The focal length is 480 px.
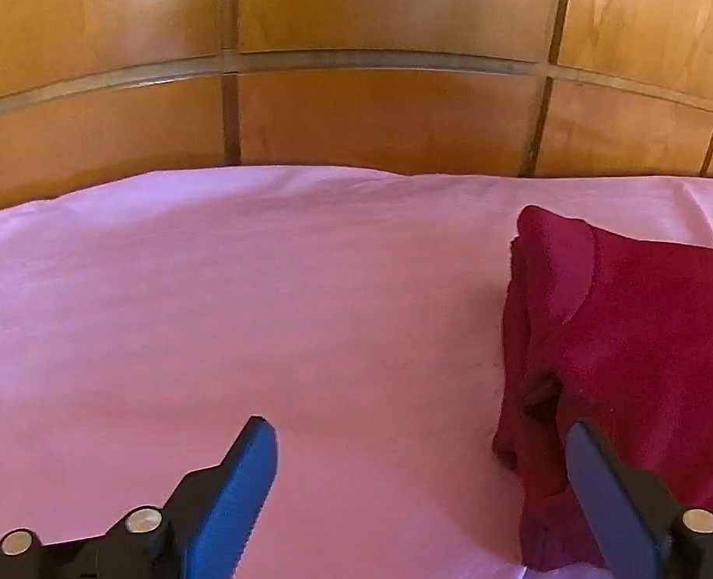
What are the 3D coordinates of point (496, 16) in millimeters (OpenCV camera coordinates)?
(154, -321, 480)

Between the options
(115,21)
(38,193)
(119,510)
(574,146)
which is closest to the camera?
(119,510)

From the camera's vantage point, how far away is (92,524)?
0.200 metres

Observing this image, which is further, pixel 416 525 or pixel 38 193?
pixel 38 193

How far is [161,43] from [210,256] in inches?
10.26

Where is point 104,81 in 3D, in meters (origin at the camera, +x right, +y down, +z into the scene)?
(-0.291, -0.232, 0.454)

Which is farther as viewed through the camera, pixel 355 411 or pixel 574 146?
pixel 574 146

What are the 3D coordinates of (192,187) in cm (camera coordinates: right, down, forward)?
(-18.0, -10.9, 49.4)

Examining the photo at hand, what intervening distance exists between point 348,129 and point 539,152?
262 millimetres

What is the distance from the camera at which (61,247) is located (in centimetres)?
40.6

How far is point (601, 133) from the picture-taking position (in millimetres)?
596

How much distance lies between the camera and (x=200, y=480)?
0.293ft

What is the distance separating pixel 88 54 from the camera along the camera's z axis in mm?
430

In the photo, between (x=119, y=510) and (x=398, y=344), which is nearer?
(x=119, y=510)

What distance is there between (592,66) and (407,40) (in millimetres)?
257

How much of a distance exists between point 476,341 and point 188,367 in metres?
0.193

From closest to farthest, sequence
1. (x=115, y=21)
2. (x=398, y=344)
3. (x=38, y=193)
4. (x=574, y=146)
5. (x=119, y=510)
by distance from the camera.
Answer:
(x=119, y=510) < (x=398, y=344) < (x=115, y=21) < (x=38, y=193) < (x=574, y=146)

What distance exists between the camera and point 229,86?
492mm

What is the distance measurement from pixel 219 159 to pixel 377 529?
45.5 cm

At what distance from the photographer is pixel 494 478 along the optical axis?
234mm

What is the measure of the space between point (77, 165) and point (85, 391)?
0.353 meters

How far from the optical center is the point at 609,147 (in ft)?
2.001

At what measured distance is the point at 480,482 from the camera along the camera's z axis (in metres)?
0.232
